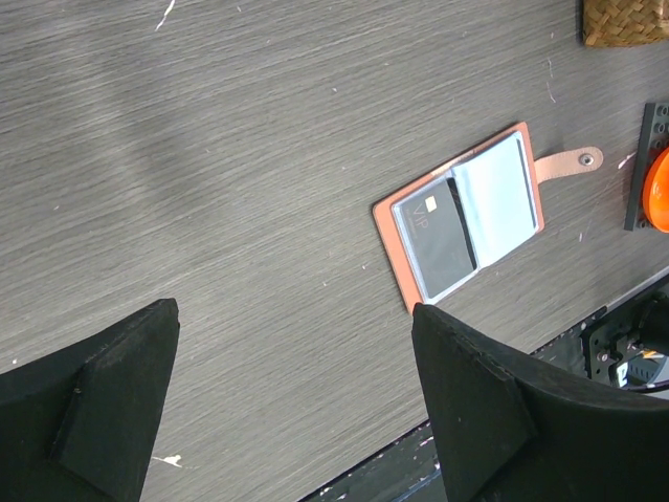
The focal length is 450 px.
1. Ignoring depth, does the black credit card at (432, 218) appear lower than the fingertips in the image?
no
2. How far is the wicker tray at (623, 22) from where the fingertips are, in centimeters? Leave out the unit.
38.3
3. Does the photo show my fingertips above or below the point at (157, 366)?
above
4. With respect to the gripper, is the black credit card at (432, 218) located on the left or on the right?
right
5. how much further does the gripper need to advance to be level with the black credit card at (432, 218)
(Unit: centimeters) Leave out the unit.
16.6
